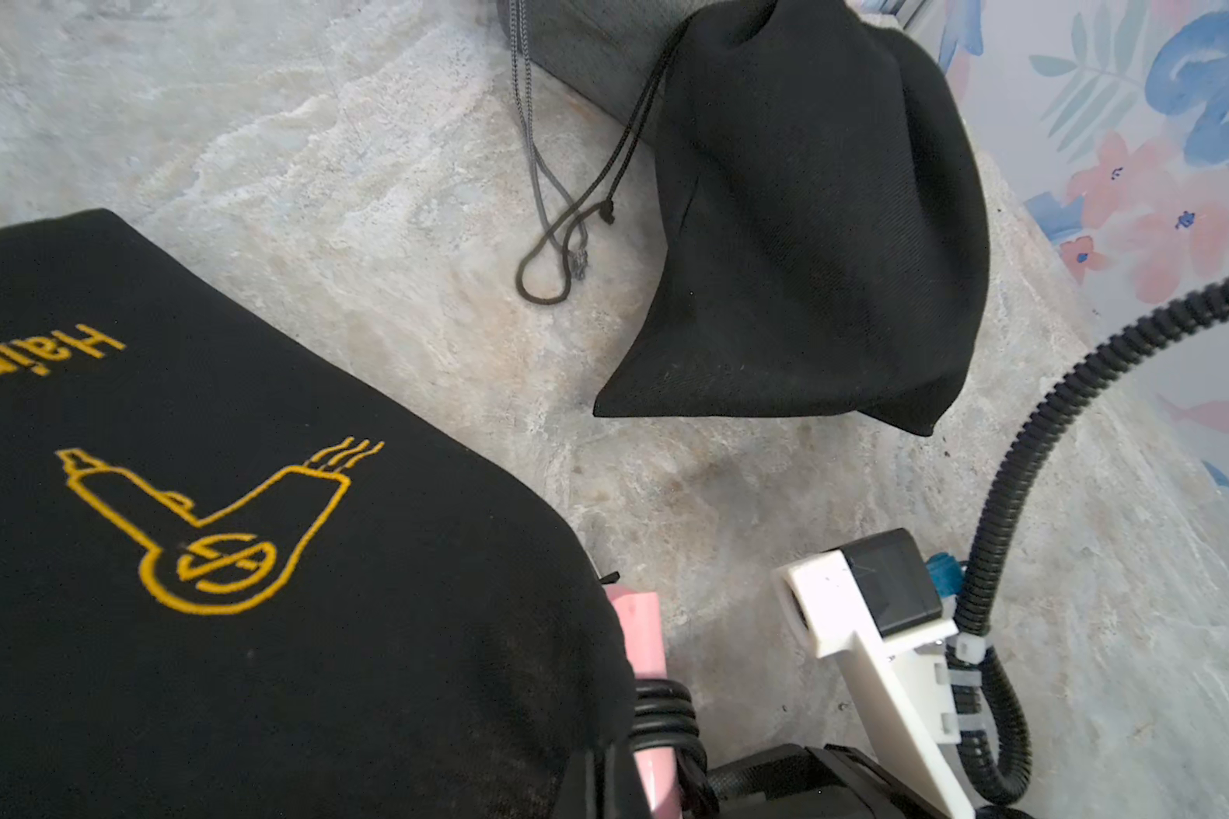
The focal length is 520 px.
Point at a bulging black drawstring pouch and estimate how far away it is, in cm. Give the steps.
Position in the image: (824, 218)
Opposite edges: (658, 194), (988, 266)
Apparent span = sqrt((988 - 658)^2 + (266 - 194)^2) = 338 px
Physical span ≈ 15.0 cm
Distance from the camera = focal length * physical span / apparent span = 520 * 15.0 / 338 = 23.1 cm
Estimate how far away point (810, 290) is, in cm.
22.6
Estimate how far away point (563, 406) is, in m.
0.267
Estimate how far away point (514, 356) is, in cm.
26.8
